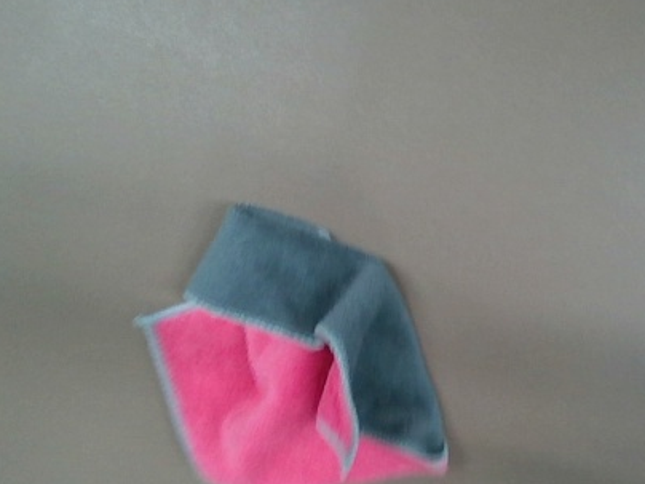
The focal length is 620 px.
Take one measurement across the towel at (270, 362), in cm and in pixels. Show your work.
True size ≈ 15.8 cm
Endpoints: (168, 399), (408, 315)
Size in the image = sqrt((408 - 168)^2 + (399 - 315)^2) = 254 px
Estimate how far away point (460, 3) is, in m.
0.334
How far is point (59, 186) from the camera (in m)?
0.365
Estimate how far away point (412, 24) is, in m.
0.338
